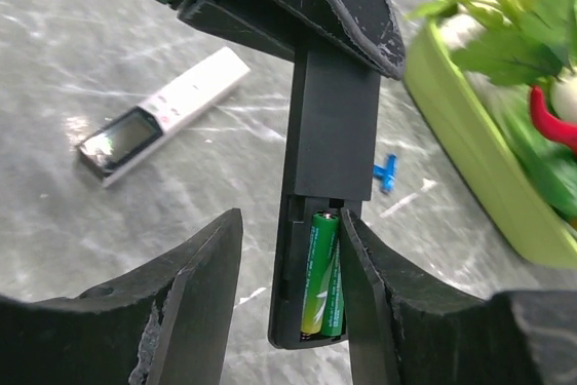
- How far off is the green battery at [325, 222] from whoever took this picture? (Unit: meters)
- The depth of the green battery at [325, 222] is 0.139 m.
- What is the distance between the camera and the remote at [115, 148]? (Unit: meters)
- Measured from the camera, the remote at [115, 148] is 0.267 m away.
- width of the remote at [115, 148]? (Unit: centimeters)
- To fit around the remote at [115, 148], the fingers should spread 3.2 cm.
